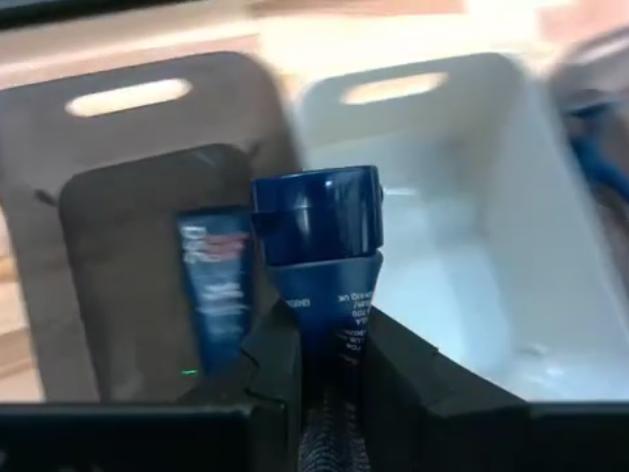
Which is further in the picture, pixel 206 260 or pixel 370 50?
pixel 370 50

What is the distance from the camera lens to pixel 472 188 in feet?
1.016

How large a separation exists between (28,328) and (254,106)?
20.3 cm

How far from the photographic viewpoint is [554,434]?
3.6cm

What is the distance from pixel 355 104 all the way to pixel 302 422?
237 mm

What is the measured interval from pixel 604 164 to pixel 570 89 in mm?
67

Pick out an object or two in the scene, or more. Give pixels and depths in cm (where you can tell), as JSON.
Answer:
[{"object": "dark tray", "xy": [125, 197], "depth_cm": 27.1}, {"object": "dark blue tube", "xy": [324, 256], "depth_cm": 7.7}, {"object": "clear tray", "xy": [465, 209]}]

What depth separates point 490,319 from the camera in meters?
0.302

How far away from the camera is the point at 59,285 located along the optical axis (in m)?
0.247

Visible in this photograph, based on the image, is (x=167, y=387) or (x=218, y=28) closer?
(x=167, y=387)

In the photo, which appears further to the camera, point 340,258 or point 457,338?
point 457,338

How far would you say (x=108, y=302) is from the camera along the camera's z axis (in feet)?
0.827

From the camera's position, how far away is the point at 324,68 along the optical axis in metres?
0.327

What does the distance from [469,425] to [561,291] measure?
0.242 metres

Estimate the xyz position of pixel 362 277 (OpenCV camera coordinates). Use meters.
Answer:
(0.009, 0.008, 0.079)

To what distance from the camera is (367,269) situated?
79mm

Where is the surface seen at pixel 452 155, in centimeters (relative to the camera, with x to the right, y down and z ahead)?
(10.1, -5.9, 32.0)

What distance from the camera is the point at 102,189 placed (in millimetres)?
268
